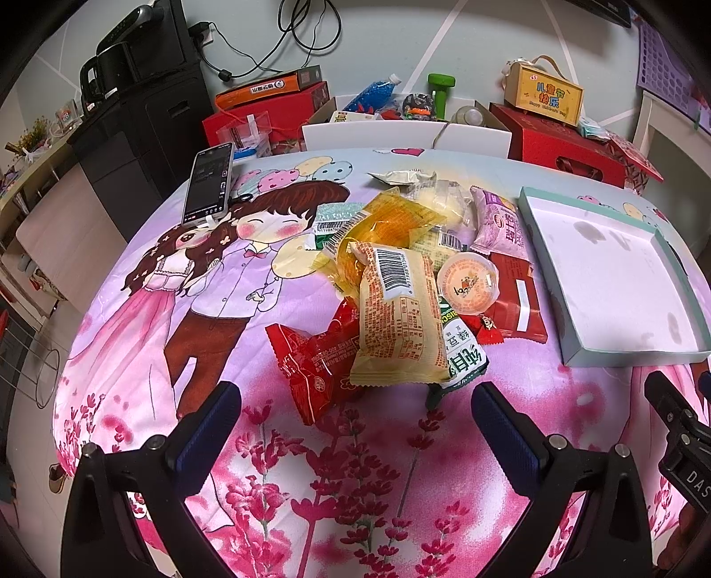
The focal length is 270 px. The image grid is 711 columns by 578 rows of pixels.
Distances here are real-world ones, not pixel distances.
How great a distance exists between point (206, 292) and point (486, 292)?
0.264 metres

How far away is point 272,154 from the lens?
610 mm

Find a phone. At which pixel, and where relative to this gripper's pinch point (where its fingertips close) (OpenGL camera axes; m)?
(209, 182), offset (-0.226, 0.227, -0.222)

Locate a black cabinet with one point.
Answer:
[147, 102]

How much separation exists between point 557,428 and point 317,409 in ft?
0.573

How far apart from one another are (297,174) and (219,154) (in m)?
0.150

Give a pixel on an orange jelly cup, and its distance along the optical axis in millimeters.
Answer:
(467,282), 194 millimeters

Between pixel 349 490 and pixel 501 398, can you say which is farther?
pixel 349 490

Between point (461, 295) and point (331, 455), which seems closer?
point (331, 455)

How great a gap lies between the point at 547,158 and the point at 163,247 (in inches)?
28.70

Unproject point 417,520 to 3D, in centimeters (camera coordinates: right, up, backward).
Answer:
(3.9, -13.2, -12.8)

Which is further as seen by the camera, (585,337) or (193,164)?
(193,164)

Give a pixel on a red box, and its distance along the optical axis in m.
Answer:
(555, 146), 0.390 m

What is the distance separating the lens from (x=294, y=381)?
6.26 inches

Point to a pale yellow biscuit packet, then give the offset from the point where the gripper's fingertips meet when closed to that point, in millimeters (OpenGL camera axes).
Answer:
(398, 320), offset (25, 27, -20)

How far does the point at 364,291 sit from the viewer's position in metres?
0.176

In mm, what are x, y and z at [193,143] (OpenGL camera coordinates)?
(-429, 435, -542)

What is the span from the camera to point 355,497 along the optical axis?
0.142m

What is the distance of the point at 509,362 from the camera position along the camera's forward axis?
184 mm

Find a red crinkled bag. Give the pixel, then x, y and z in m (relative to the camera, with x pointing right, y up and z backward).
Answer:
[311,360], at (-0.025, -0.032, -0.159)

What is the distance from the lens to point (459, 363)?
0.171 m

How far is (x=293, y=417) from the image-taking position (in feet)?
0.586

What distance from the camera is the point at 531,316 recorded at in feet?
0.593
